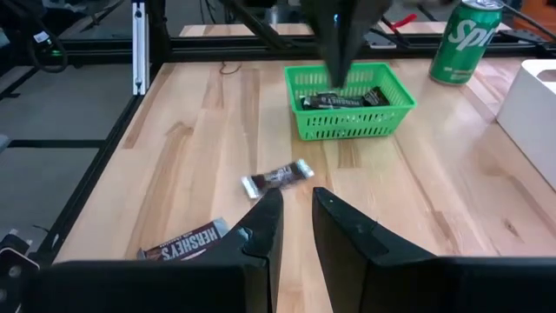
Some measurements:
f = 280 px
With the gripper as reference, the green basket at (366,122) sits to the right.
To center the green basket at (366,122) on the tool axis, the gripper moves 4.0 inches right and 1.2 inches down.
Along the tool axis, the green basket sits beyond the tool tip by 9.8 inches.
